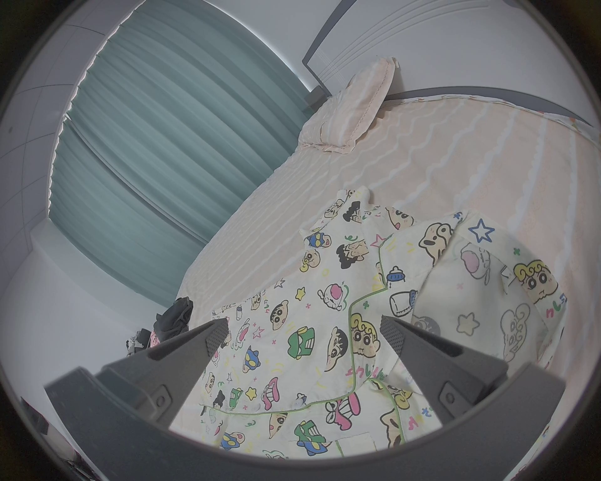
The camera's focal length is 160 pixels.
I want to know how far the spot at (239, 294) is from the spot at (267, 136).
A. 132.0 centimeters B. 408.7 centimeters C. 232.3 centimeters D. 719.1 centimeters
A.
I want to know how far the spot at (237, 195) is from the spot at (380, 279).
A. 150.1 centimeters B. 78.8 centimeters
A.
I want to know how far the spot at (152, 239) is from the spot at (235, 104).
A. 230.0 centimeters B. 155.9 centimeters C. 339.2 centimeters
B.
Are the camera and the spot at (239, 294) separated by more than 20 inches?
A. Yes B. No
B.
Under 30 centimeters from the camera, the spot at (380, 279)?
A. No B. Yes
B.
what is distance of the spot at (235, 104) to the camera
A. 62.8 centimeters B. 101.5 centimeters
B.
